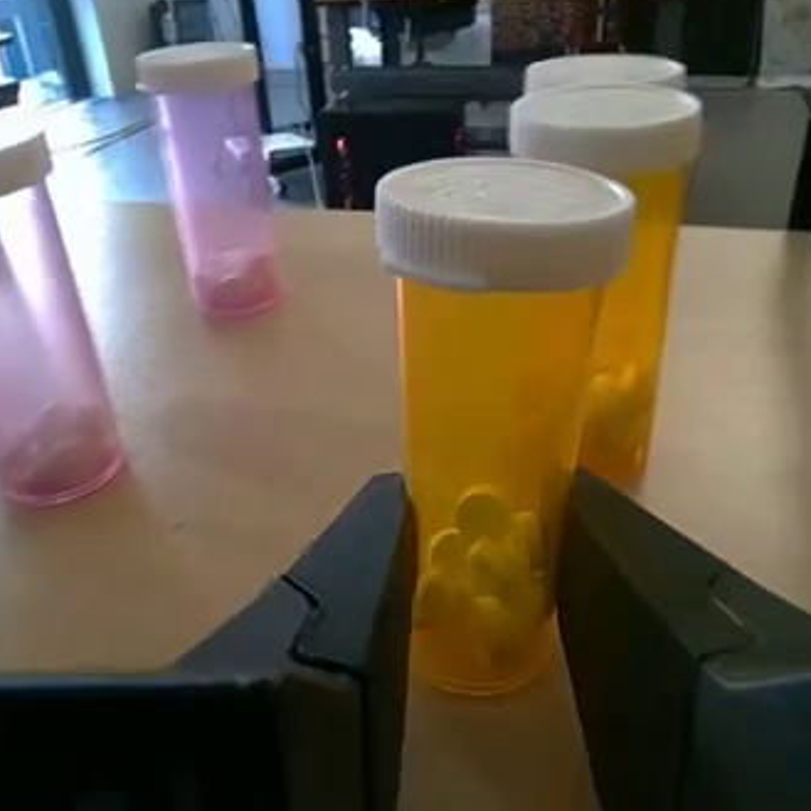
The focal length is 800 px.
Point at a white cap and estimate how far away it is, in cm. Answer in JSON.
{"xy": [494, 223], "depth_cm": 7.4}
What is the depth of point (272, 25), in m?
3.968
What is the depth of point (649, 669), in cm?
6.8
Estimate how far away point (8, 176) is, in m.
0.114
